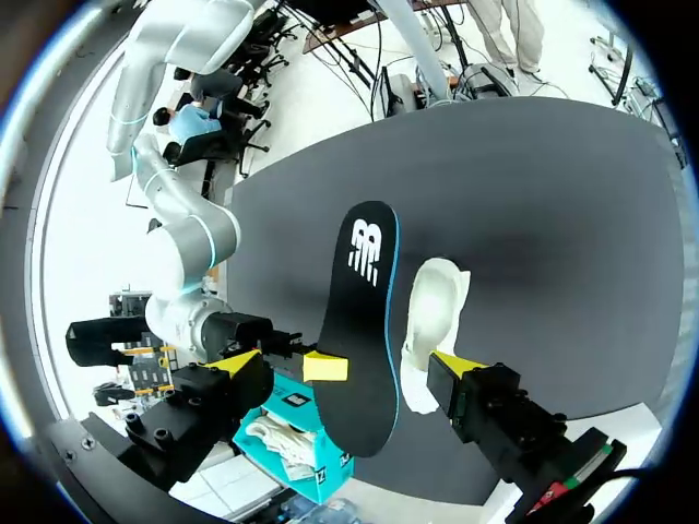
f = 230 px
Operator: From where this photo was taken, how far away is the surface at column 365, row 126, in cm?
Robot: 50.4
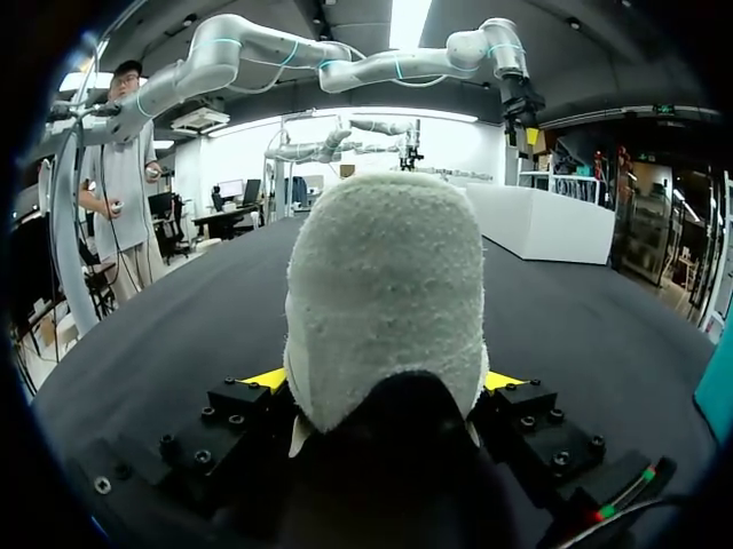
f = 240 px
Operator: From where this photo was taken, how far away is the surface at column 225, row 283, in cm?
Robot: 28.1
